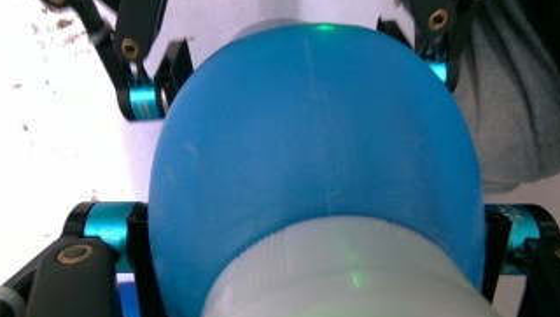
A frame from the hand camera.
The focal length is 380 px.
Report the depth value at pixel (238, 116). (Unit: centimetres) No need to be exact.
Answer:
Estimated at 8 centimetres.
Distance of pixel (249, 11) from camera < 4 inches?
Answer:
No.
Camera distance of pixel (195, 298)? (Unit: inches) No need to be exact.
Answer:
3 inches from the camera.
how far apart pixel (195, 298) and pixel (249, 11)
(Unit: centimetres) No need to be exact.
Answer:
Approximately 23 centimetres.
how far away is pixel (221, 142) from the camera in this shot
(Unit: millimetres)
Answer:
Roughly 83 millimetres.
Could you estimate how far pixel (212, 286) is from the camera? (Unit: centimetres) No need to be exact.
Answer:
I'd say 7 centimetres.
